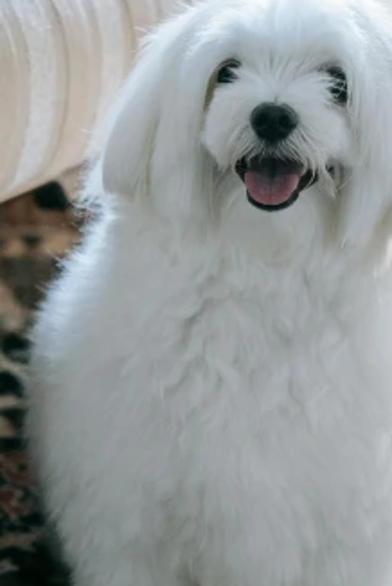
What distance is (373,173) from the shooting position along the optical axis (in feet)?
3.27

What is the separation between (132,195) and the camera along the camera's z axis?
1.03 meters

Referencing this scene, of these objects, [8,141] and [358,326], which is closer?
[358,326]

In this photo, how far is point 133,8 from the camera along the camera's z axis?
4.66ft

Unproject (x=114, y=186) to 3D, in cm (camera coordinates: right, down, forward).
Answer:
(-5, -7, 103)

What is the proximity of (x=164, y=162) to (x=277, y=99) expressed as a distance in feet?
0.27

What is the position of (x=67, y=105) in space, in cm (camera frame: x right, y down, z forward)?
(-11, -16, 134)

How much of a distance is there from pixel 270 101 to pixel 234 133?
0.09 ft

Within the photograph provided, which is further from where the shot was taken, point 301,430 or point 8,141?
point 8,141

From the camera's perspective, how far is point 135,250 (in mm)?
1070

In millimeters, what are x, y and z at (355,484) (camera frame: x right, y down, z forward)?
(102, 123, 1069)

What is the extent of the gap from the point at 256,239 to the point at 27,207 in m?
1.25

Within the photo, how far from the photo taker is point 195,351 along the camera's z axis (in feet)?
3.47

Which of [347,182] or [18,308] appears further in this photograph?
[18,308]

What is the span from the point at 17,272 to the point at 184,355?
3.26 feet

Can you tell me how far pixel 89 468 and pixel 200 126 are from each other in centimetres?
24

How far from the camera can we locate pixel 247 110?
0.96 metres

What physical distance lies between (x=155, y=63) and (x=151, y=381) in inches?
8.1

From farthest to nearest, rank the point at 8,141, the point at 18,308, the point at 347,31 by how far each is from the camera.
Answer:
the point at 18,308
the point at 8,141
the point at 347,31

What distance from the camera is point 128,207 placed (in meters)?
1.08

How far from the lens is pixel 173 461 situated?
3.48 feet

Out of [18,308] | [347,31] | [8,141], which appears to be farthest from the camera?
[18,308]

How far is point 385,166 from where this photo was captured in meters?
0.99
